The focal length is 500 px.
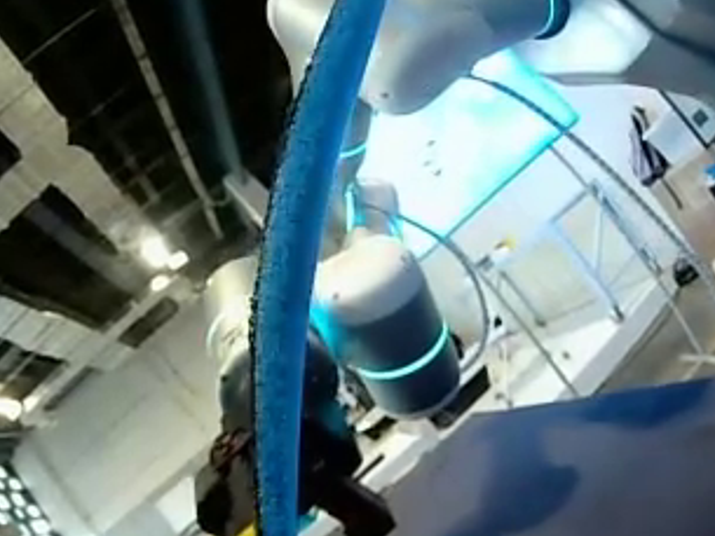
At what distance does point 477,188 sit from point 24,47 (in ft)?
15.241

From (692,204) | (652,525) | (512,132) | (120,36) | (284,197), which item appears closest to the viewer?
(284,197)

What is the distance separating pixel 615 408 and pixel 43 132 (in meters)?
5.825

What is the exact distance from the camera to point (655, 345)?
100.40 inches

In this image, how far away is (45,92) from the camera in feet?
14.726

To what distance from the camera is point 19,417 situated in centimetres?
698.1

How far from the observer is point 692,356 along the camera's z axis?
2.027 metres

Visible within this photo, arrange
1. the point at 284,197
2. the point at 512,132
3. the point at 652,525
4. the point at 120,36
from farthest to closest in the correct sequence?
1. the point at 120,36
2. the point at 512,132
3. the point at 652,525
4. the point at 284,197

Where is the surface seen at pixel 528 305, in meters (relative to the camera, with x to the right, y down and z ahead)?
(1.531, 0.271, 4.268)

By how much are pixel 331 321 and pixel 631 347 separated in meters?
2.920

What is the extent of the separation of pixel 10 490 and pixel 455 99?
898.9 centimetres

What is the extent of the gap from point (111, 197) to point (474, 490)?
6706mm

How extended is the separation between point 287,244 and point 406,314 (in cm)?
36.5

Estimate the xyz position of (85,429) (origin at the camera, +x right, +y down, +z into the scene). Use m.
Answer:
(-4.526, 2.532, 7.042)

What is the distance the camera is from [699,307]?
8.029ft

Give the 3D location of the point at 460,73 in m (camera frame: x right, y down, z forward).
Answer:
(0.105, -0.198, 0.464)

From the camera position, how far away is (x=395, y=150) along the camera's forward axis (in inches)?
81.92

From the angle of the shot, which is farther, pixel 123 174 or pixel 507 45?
pixel 123 174

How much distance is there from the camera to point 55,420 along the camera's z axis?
7.046 m

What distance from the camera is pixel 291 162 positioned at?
0.069m

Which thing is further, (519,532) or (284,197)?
(519,532)

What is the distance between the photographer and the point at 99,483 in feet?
22.319

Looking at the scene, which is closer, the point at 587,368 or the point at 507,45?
the point at 507,45
